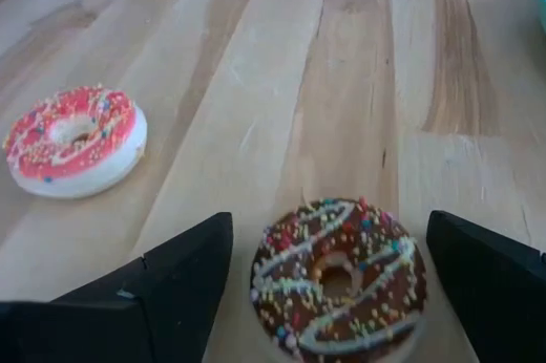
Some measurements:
1. In image pixel coordinates, with x growing rightward, does the brown donut seen at 338,277 have a smaller x value than the pink donut seen at 72,141?
no
2. Which way must the camera pan, right or left, for the pink donut seen at 72,141 to arrive at the middle of the frame?
left
